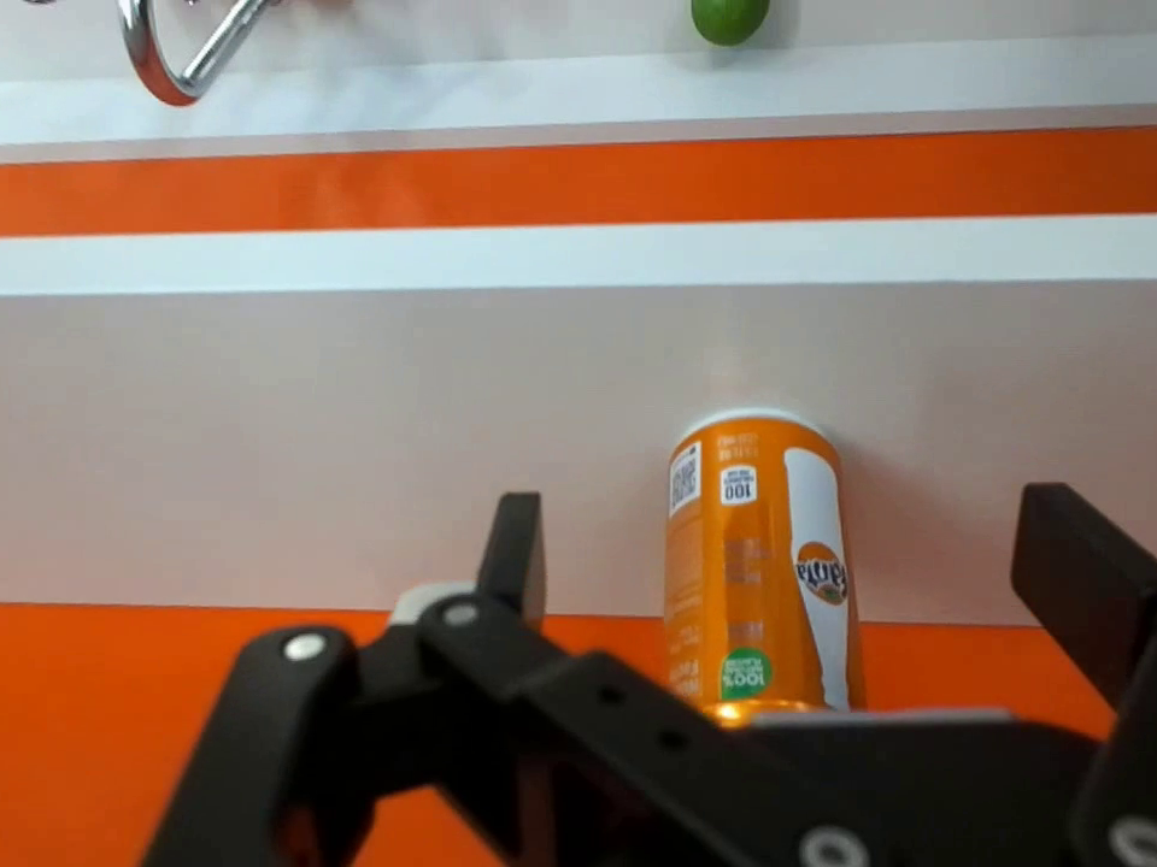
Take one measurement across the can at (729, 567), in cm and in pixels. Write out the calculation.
True size ≈ 5.2 cm
Endpoints: (666, 573), (846, 557)
Size in the image = √((846 - 666)² + (573 - 557)²) = 181 px
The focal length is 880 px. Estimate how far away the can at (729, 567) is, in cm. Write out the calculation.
Depth = focal length × true size / size in the image = 880 × 5.2 / 181 = 25.3 cm
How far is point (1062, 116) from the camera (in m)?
0.635
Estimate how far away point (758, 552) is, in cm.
24.7
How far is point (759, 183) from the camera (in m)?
0.622
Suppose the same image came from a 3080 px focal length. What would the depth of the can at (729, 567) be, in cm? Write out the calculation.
Depth = focal length × true size / size in the image = 3080 × 5.2 / 181 = 88.5 cm
